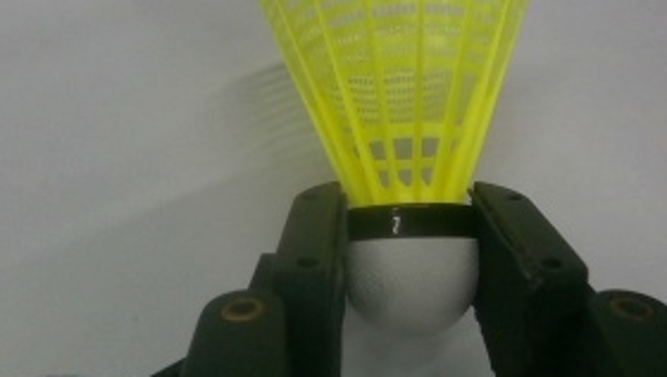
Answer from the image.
> How distant is the yellow plastic shuttlecock @ 401,63 from point 379,301? In millimetres, please. Tell me briefly.
The vector from point 379,301 to the yellow plastic shuttlecock @ 401,63 has a length of 42 millimetres.
> What distance separates point 353,91 from the camera? In millimetres, please. Tell me briefly.
The distance from the camera to point 353,91 is 92 millimetres.
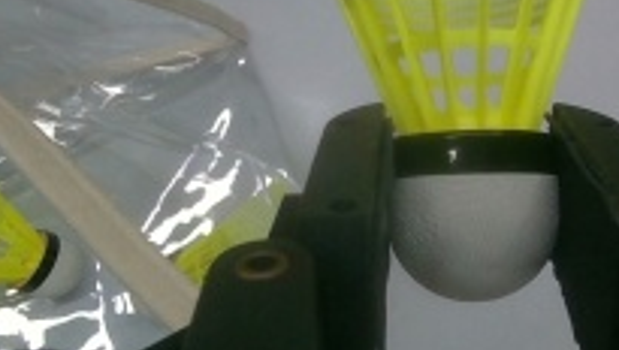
> How distant is point 294,98 from point 469,85? In millimetres, please. Tell me briefly.
The vector from point 469,85 to point 294,98 has a length of 266 millimetres.
> What distance separates point 294,98 from the camera? In millimetres, please. Tell me briefly.
The distance from the camera to point 294,98 is 355 millimetres.
